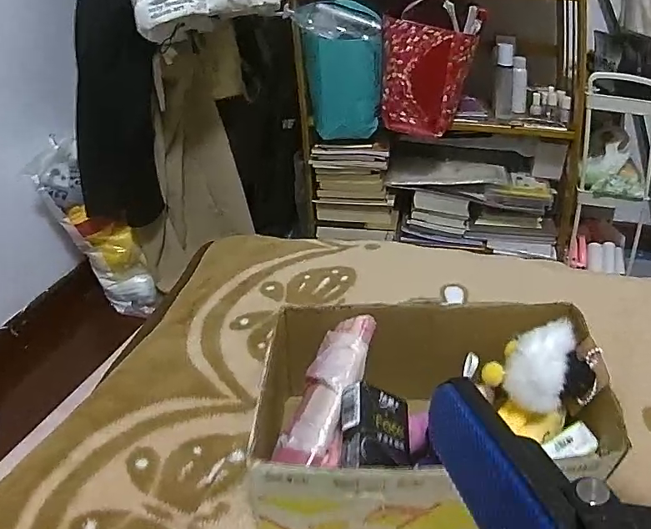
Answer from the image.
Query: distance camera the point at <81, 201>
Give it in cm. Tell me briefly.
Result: The camera sees the point at <81, 201> at a depth of 110.1 cm.
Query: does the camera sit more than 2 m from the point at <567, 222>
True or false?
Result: false
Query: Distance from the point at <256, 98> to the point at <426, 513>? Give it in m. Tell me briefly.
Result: Between the point at <426, 513> and the point at <256, 98>, the distance is 1.149 m.
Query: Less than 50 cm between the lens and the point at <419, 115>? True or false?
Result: false
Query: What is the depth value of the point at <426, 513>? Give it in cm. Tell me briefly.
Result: The distance from the camera to the point at <426, 513> is 30.7 cm.
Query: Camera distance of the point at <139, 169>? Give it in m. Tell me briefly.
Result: The range from the camera to the point at <139, 169> is 1.100 m.
